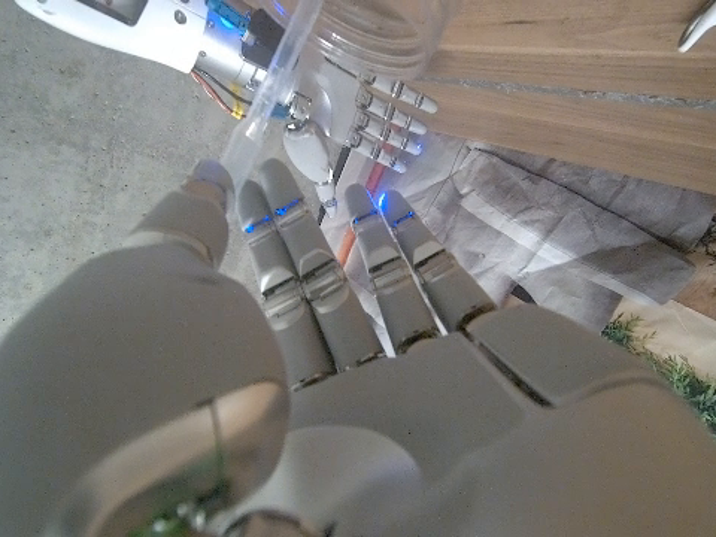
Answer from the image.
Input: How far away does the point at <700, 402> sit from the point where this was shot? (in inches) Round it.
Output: 18 inches
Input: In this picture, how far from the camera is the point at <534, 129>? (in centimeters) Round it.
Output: 52 centimeters
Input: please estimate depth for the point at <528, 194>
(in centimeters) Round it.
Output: 64 centimeters
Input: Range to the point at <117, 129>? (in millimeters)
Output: 622 millimeters
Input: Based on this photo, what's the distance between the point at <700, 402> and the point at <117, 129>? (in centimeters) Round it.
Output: 102 centimeters
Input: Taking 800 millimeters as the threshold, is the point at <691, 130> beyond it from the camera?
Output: no
